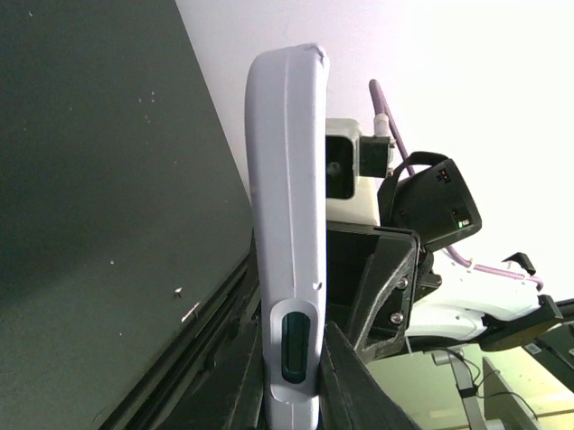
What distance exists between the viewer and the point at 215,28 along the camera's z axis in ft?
2.311

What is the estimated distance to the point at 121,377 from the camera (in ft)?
0.918

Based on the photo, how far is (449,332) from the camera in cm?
46.2

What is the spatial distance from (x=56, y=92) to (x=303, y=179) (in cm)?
32.9

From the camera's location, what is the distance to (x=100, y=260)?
29.6 centimetres

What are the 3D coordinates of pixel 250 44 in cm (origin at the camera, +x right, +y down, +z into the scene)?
(-7.1, -33.5, 70.0)

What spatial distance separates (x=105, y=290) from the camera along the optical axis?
29.0cm

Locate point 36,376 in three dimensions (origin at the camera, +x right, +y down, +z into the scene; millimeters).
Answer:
(-156, 100, 218)

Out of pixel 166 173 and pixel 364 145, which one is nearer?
pixel 364 145

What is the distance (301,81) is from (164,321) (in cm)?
34.2

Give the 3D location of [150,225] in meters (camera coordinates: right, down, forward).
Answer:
(-0.144, 0.011, 0.375)

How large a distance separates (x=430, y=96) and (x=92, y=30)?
0.558 meters

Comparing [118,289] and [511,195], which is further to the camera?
[511,195]

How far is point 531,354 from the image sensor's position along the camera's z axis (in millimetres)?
779

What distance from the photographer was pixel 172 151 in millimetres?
468

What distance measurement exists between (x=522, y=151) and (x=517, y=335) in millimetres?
378

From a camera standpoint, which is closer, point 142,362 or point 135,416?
point 135,416

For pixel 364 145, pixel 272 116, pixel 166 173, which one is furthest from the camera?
pixel 166 173

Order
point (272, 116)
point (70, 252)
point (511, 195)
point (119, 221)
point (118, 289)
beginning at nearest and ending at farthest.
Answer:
point (272, 116)
point (70, 252)
point (118, 289)
point (119, 221)
point (511, 195)

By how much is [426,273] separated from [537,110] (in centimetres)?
51.4

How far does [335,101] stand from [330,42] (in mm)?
110

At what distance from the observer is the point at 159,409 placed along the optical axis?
1.011 ft

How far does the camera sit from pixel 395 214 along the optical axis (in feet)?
0.911
